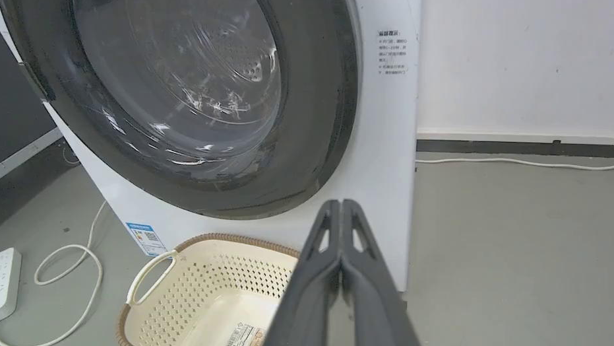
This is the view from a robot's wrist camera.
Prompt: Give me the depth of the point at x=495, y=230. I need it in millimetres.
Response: roughly 716 millimetres

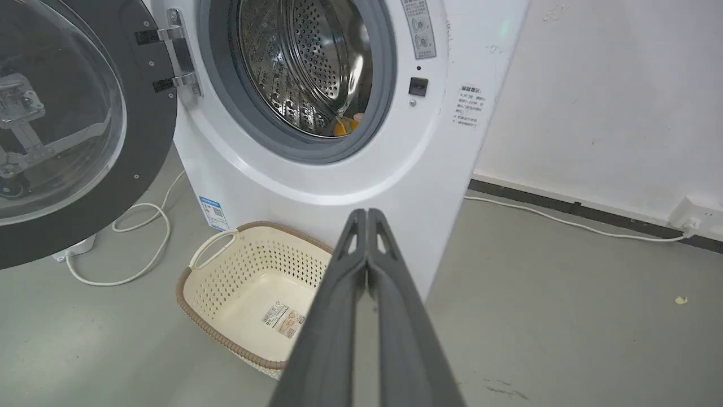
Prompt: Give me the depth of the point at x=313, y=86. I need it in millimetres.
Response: roughly 800 millimetres

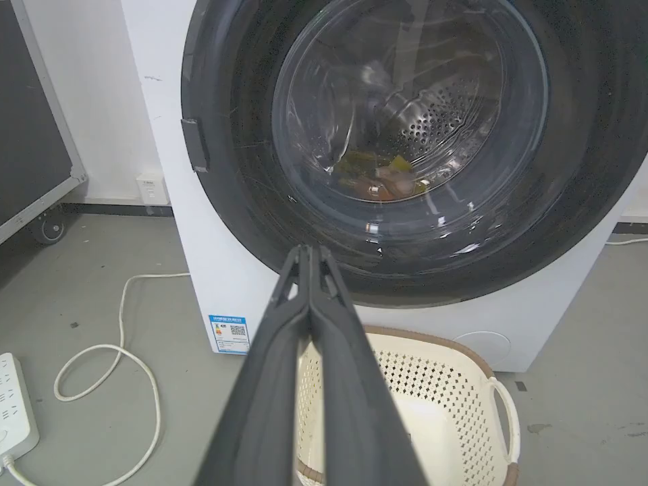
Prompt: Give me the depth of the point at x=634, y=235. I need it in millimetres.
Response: roughly 1040 millimetres

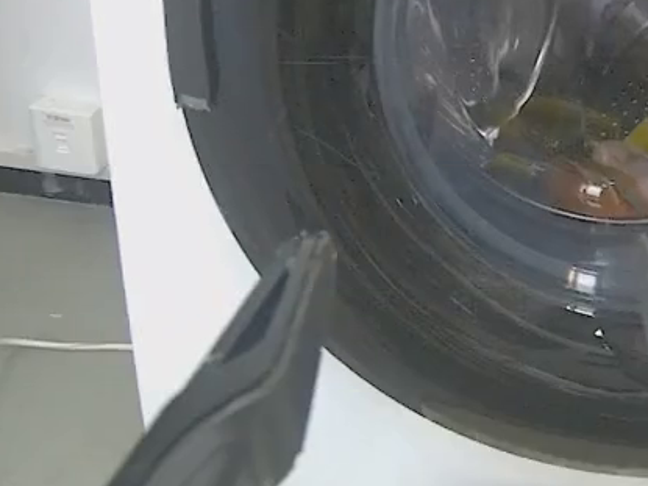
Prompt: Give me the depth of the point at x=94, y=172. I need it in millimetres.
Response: roughly 1186 millimetres

